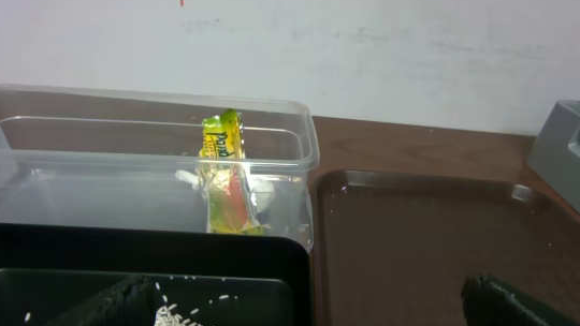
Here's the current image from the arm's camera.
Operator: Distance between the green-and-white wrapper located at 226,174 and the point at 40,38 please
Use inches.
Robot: 19.1 inches.
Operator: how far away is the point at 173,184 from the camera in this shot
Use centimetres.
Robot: 30.0 centimetres.
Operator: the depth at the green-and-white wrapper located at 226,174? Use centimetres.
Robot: 29.6 centimetres.
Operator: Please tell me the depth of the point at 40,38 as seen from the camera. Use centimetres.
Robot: 57.3 centimetres.
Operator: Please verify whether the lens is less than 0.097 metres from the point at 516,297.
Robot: Yes.
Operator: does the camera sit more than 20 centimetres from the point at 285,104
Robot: Yes.
